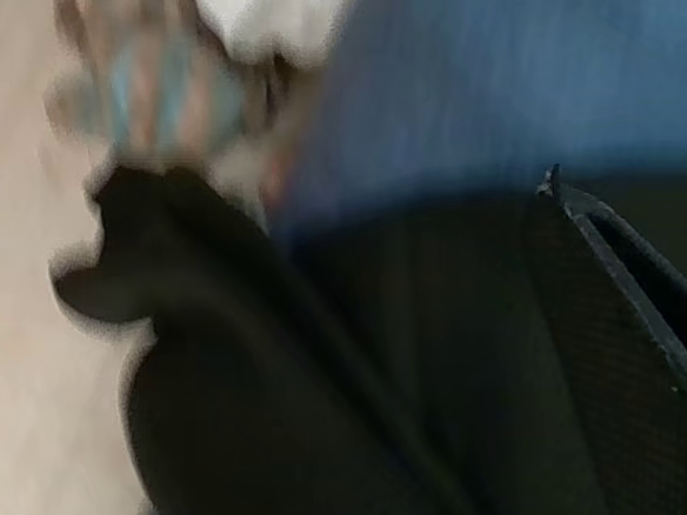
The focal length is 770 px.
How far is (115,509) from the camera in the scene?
73.4 centimetres

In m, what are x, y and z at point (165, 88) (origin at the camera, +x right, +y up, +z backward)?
(-0.187, 0.177, -0.774)

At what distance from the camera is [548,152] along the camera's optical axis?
0.735 feet

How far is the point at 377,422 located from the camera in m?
0.192

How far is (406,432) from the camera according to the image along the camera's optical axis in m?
0.193

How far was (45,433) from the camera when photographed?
28.79 inches

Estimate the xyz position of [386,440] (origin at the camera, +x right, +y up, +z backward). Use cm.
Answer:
(0.9, -4.4, -19.2)

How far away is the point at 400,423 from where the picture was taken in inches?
7.59

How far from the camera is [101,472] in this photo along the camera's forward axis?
737mm

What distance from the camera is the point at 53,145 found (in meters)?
0.790

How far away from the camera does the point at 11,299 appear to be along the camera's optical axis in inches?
29.42

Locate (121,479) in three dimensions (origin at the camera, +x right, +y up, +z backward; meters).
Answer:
(-0.221, -0.221, -0.743)

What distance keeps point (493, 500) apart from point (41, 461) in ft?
2.106
